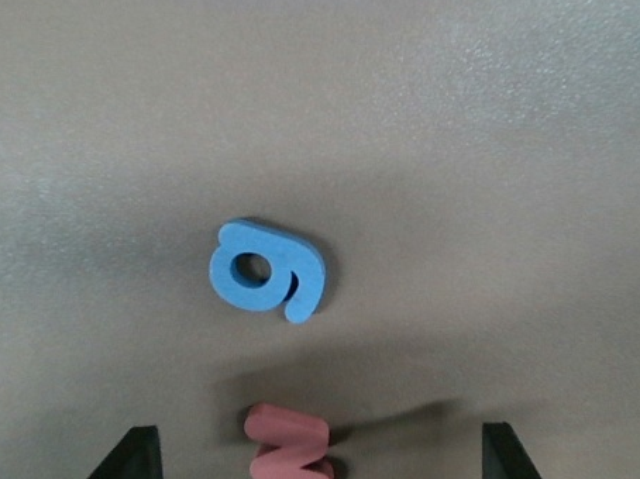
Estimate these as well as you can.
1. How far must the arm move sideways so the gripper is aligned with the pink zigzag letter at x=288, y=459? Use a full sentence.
Compared with the fingertips, the pink zigzag letter at x=288, y=459 sits off to the side by 1.0 centimeters left.
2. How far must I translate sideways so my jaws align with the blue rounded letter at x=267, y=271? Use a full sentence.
The side-to-side move that centers the gripper on the blue rounded letter at x=267, y=271 is 1.6 centimeters left.
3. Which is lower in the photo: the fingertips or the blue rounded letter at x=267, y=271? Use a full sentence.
The fingertips are lower in the photo.
